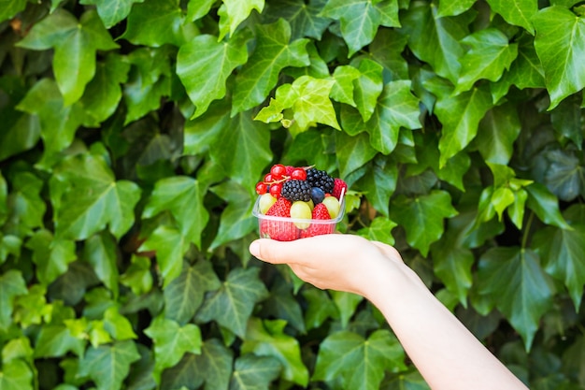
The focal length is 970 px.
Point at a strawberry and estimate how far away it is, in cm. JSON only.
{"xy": [278, 225], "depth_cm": 86.8}
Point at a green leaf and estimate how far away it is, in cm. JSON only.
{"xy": [516, 287], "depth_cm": 117.9}
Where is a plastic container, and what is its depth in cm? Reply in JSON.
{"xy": [294, 225], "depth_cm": 86.2}
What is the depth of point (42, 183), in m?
1.29
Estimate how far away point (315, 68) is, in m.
1.05
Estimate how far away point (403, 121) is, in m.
1.04
